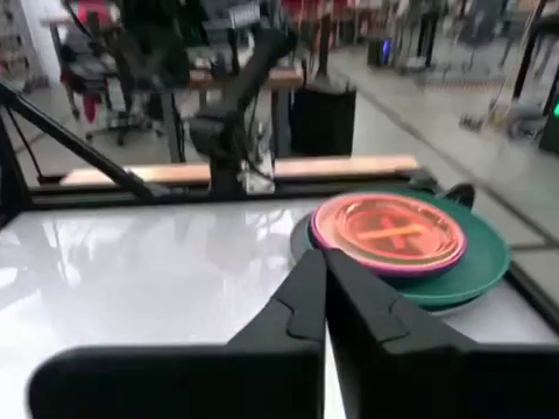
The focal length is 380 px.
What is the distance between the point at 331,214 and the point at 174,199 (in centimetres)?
28.6

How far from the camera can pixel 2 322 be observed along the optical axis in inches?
16.74

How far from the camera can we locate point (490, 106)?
381.7cm

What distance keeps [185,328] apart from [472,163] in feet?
9.842

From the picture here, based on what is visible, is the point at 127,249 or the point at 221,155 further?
the point at 221,155

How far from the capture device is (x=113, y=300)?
1.480ft

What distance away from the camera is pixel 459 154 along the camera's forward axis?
307.4 centimetres

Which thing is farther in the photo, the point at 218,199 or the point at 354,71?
the point at 354,71

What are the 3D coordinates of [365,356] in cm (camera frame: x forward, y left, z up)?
(6.6, -1.5, -2.6)

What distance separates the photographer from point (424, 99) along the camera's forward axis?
14.638ft

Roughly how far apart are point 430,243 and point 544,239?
1.975 meters

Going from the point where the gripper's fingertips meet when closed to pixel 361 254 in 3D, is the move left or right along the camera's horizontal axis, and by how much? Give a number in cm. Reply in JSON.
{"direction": "right", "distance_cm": 8.4}

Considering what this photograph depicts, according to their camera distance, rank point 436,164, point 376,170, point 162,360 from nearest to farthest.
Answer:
point 162,360, point 376,170, point 436,164

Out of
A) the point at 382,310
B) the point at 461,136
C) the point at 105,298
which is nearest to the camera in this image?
the point at 382,310

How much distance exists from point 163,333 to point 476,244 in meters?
0.390

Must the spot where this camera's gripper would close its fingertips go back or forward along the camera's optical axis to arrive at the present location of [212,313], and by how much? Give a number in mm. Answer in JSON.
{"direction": "forward", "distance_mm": 319}

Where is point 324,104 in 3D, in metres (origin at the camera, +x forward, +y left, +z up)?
(2.538, -0.302, 0.708)

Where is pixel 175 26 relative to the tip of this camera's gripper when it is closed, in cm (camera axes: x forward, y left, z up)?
(26.8, 11.5, 20.3)

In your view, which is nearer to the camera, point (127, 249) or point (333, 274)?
point (333, 274)

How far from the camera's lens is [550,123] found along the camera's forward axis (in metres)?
3.043

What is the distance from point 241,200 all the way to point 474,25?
4932 millimetres

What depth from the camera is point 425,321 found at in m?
0.064

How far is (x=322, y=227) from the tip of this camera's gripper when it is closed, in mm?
376

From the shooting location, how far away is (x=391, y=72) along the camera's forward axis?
5224mm

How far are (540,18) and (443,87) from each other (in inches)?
68.03

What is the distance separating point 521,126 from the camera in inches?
136.08

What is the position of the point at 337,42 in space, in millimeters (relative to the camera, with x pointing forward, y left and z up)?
(5172, -793, 2293)
